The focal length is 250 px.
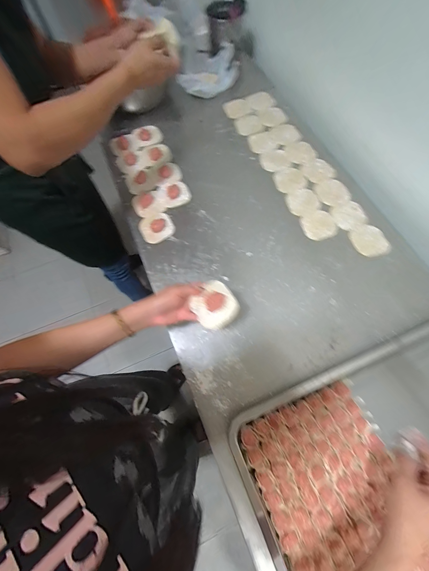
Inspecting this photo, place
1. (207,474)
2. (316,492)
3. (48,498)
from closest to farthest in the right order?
(48,498) < (316,492) < (207,474)

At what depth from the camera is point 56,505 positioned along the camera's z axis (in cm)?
16.2

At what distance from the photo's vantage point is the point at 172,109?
2.528ft

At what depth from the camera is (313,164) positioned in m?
0.685

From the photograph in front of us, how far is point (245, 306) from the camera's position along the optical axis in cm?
55.1

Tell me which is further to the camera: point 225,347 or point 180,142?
point 180,142

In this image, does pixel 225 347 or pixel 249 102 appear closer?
pixel 225 347

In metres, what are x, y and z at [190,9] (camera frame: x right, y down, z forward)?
(-0.082, -0.932, 0.827)

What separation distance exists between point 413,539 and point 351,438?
6.61 inches

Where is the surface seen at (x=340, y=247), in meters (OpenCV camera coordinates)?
(0.303, -0.091, 0.589)

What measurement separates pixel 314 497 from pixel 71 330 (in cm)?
47.0

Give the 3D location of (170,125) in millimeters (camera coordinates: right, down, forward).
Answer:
(-139, -505, 771)

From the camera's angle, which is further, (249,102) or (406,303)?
(249,102)

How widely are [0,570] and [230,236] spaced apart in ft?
1.908

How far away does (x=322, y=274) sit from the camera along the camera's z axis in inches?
22.37

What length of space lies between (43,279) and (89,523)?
178.4 cm

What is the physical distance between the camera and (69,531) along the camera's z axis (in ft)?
0.517

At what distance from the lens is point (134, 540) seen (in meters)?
0.178

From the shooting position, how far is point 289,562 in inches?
14.56

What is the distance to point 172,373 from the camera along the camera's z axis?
1226 millimetres

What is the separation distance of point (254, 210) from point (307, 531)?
0.632 meters

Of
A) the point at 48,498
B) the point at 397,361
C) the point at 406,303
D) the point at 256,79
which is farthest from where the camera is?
the point at 256,79

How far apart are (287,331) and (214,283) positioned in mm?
195
